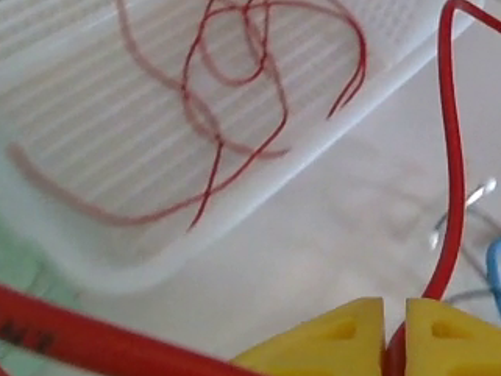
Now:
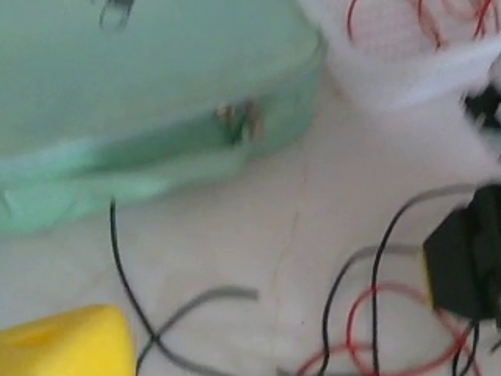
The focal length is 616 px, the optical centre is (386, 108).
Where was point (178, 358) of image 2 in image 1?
out of view
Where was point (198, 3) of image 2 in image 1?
out of view
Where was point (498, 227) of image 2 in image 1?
out of view
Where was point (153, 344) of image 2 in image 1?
out of view
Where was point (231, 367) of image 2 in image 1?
out of view
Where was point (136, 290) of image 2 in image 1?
out of view
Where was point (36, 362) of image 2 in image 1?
on the gripper
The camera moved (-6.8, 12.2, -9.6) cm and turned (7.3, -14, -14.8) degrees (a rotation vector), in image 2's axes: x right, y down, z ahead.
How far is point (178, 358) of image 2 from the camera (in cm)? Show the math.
In image 1: out of view, so can't triangulate
Estimated depth ≈ 36.7 cm
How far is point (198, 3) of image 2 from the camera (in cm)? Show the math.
In image 1: out of view, so can't triangulate
Estimated depth ≈ 42.8 cm
